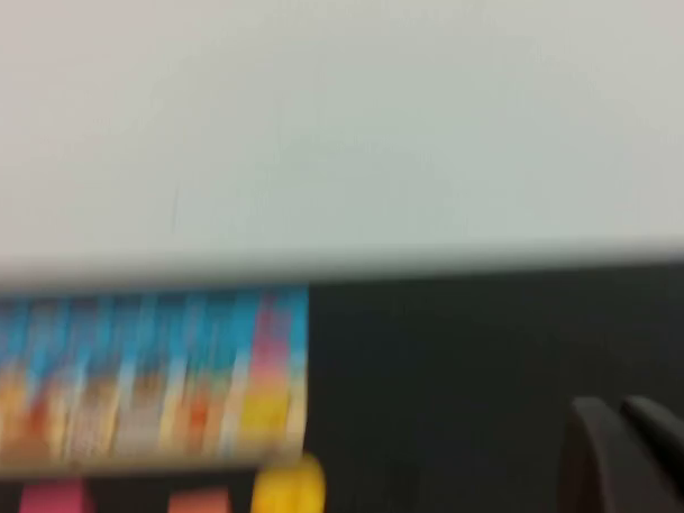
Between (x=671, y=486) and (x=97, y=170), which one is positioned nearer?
(x=671, y=486)

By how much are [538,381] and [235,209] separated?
0.295 meters

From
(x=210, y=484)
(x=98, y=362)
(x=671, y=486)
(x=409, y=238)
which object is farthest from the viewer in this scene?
(x=409, y=238)

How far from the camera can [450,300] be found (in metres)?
0.574

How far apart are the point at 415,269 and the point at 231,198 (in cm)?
17.6

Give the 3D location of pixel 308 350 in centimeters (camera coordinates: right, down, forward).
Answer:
(-2.6, 7.4, 52.7)

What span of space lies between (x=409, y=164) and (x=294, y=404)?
24.0cm

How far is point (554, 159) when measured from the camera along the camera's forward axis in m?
0.607

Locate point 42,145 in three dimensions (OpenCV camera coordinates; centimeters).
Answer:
(-25.6, -9.5, 58.3)

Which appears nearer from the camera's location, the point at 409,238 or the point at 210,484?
the point at 210,484

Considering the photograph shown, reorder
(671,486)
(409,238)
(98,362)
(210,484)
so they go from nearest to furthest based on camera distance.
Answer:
(671,486), (210,484), (98,362), (409,238)

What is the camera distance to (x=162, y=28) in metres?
0.555

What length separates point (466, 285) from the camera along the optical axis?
589mm

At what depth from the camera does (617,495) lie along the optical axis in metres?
0.082

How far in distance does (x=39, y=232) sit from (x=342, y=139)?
283 mm

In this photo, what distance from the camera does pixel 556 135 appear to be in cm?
59.9

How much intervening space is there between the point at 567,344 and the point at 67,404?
0.375 m

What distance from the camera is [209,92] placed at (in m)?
0.573

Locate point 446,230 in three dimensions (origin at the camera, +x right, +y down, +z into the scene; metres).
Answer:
(0.096, -0.024, 0.627)

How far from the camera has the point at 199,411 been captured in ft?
1.572

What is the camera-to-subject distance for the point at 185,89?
1.875ft

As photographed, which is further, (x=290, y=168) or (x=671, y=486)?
(x=290, y=168)

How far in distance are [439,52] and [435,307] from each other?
214mm
